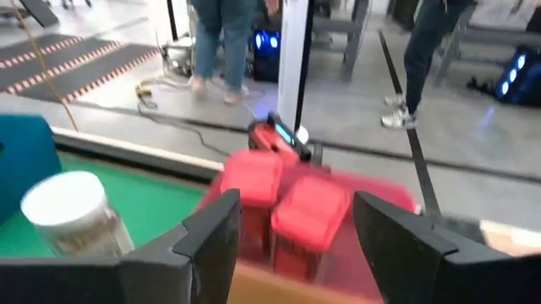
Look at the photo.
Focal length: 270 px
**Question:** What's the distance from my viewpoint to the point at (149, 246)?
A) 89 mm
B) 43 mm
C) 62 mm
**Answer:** C)

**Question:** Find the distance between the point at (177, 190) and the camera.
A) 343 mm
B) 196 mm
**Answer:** A)

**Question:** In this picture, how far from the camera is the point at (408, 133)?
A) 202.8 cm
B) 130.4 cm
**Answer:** A)

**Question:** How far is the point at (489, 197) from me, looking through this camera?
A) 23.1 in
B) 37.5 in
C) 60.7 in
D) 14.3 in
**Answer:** C)

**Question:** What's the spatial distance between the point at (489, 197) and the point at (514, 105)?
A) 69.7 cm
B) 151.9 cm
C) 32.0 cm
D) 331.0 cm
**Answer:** B)

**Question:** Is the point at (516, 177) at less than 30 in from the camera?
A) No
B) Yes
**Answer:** A)

